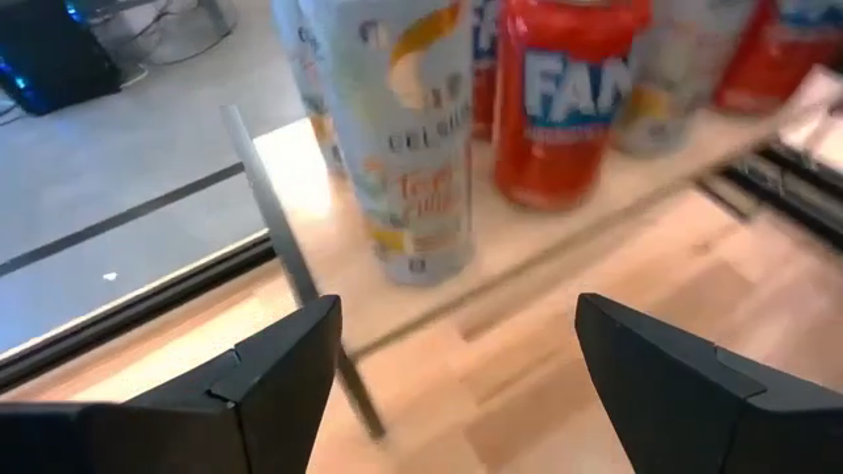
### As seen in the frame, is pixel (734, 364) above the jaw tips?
no

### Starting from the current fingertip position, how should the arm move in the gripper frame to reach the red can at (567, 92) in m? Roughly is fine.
right 0.05 m, up 0.05 m, forward 0.10 m

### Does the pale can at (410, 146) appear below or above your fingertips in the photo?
above

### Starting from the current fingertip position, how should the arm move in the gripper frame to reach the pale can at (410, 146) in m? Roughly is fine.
left 0.02 m, up 0.03 m, forward 0.06 m

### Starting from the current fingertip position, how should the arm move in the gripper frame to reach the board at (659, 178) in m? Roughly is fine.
right 0.14 m, up 0.00 m, forward 0.17 m

